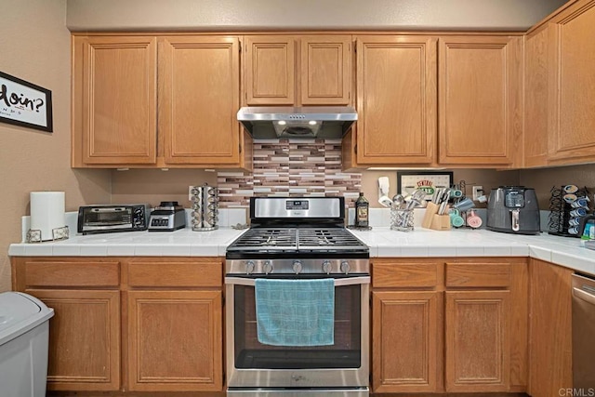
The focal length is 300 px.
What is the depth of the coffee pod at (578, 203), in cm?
176.3
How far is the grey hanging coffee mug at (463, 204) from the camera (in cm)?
214.5
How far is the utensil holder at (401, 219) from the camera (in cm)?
209.6
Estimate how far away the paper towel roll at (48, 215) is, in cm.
167.1
